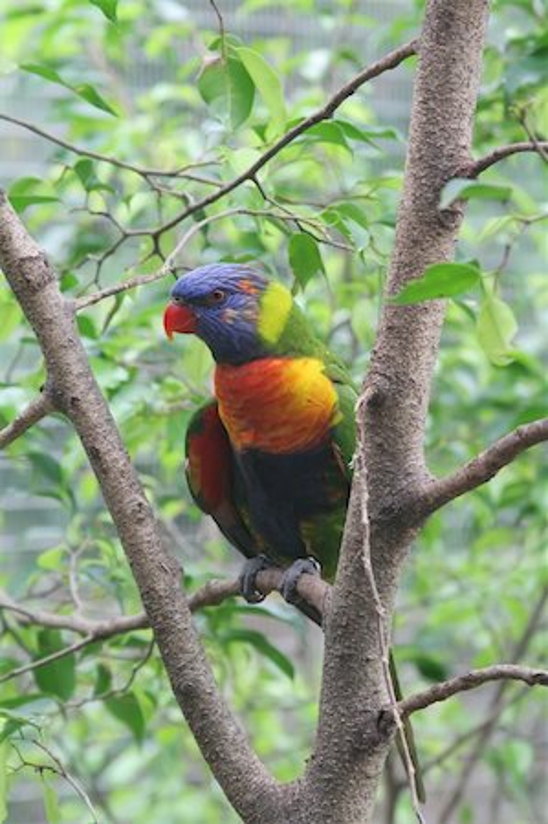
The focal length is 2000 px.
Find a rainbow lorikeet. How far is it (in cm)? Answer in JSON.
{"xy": [270, 429], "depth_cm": 95.8}
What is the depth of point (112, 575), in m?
0.94
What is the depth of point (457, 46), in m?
0.72
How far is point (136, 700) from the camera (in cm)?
91.2
